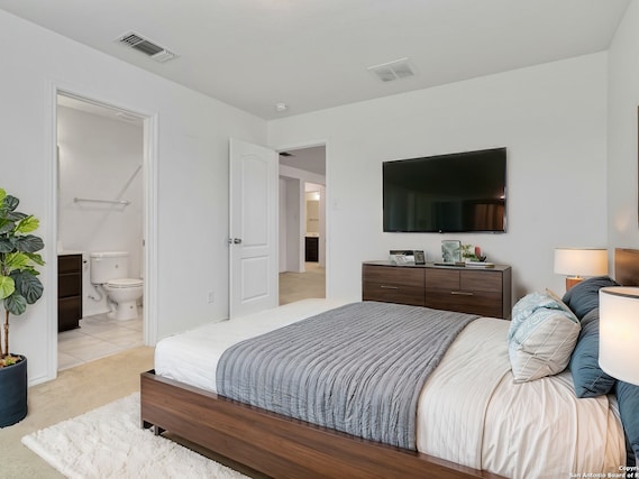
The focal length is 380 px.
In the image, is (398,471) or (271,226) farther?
(271,226)

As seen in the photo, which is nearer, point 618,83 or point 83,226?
point 618,83

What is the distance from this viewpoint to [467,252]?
11.9ft

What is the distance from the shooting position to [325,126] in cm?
460

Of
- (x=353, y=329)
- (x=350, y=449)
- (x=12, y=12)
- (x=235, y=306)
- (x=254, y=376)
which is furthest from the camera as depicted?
(x=235, y=306)

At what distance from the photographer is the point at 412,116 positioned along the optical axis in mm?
4057

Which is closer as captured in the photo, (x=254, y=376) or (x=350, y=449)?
(x=350, y=449)

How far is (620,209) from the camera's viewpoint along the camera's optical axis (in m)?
2.77

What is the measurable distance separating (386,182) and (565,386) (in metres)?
3.09

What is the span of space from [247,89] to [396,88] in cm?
155

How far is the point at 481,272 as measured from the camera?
324 cm

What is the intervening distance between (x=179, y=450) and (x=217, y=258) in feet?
8.52

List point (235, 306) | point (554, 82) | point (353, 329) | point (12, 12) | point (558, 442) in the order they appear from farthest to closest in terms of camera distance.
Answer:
1. point (235, 306)
2. point (554, 82)
3. point (12, 12)
4. point (353, 329)
5. point (558, 442)

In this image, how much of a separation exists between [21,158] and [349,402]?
9.07 ft

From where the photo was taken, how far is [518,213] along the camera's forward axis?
11.7ft

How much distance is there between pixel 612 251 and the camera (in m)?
2.99

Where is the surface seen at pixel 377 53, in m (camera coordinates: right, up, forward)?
(0.49, 1.56, 3.17)

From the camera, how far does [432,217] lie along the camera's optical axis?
3.95 meters

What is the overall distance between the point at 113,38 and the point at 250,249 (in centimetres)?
249

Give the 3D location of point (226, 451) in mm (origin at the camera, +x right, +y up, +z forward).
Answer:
(-408, -927, 1632)

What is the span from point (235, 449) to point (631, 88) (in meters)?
3.15

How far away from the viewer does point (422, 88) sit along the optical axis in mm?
3936

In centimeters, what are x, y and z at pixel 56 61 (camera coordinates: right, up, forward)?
(-199, 135, 278)
